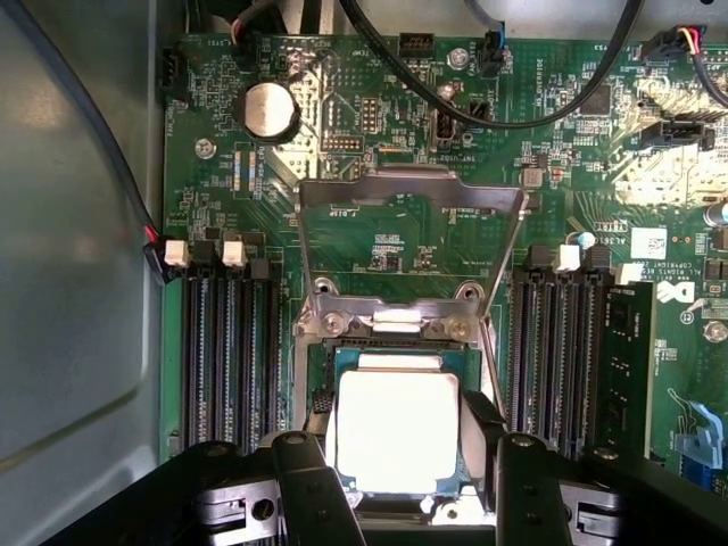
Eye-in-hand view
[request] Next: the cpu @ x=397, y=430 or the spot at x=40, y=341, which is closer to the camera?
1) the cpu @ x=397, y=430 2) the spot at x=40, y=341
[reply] 2)
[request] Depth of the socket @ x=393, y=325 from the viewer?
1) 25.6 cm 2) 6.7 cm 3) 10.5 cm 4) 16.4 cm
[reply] 4)
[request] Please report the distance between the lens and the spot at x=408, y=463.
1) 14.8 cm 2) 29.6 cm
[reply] 1)
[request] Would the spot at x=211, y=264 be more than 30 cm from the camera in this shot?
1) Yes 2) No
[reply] 2)
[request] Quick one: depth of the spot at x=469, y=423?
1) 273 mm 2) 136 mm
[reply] 2)
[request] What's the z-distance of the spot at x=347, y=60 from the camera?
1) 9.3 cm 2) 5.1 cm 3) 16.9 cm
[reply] 3)
